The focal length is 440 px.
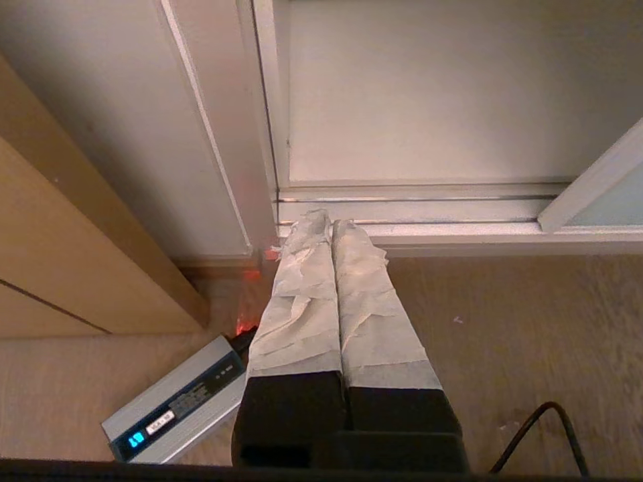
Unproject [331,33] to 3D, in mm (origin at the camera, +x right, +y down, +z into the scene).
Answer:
(17, -380, 805)

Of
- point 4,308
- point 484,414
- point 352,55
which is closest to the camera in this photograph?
point 4,308

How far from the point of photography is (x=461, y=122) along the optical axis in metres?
0.76

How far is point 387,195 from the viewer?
690 mm

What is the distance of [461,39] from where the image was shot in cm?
82.2

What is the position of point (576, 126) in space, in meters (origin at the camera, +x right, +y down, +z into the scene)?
(0.427, -0.192, 0.772)

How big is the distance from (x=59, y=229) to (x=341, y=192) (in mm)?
426

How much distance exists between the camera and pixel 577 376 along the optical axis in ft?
2.18

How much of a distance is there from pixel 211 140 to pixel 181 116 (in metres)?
0.05

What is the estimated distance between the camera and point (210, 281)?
26.90 inches

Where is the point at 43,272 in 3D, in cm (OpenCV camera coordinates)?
(-28.2, 3.1, 41.8)

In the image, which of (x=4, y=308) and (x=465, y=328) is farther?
(x=465, y=328)

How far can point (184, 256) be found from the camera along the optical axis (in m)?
0.67

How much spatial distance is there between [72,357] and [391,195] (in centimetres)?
54.3

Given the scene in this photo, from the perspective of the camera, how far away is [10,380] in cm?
59.2

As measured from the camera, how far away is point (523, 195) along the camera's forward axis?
71.6cm

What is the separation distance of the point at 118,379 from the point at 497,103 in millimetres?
758

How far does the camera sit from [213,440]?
1.903 ft

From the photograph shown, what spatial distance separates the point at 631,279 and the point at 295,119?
0.60 metres

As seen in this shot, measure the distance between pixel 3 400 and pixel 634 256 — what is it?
100.8 centimetres

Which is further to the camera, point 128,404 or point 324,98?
point 324,98

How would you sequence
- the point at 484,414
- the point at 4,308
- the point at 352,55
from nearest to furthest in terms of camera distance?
the point at 4,308 < the point at 484,414 < the point at 352,55

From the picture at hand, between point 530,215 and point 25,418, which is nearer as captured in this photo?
point 25,418
